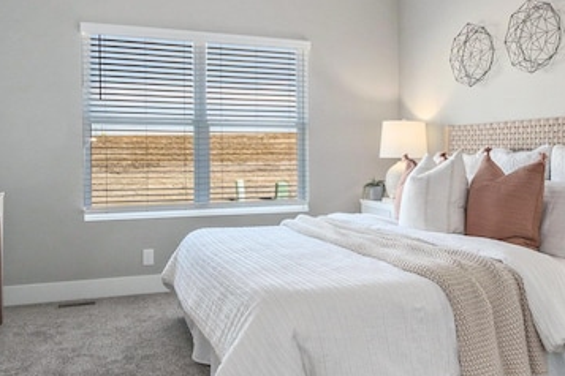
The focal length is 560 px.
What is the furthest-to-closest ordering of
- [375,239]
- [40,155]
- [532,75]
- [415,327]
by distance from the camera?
[40,155], [532,75], [375,239], [415,327]

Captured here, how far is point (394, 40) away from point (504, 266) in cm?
335

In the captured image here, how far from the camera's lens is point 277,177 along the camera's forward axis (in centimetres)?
492

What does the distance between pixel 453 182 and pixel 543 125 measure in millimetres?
914

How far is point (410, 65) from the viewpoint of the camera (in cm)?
497

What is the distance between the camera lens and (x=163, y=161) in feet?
15.1

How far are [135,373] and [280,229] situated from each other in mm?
1146

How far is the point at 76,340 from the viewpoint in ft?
11.2

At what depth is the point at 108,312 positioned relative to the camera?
13.0 ft

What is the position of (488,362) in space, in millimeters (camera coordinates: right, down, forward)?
(767, 648, 2044)

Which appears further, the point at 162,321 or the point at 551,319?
the point at 162,321

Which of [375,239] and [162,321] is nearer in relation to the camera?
[375,239]

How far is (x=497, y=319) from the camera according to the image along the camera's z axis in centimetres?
212

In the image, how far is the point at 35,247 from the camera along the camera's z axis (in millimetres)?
4271

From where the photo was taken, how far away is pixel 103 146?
4435mm

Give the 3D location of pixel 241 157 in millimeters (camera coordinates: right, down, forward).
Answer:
(-340, -267, 4798)

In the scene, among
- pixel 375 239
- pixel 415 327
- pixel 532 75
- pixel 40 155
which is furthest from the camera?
pixel 40 155

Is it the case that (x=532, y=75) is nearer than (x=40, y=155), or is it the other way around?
(x=532, y=75)

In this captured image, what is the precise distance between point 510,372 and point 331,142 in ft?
10.2

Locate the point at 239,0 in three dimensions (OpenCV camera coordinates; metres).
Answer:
(-0.35, -1.56, 4.63)

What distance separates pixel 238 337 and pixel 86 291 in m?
2.79

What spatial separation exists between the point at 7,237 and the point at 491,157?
3.42 metres

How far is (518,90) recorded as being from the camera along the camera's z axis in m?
3.70
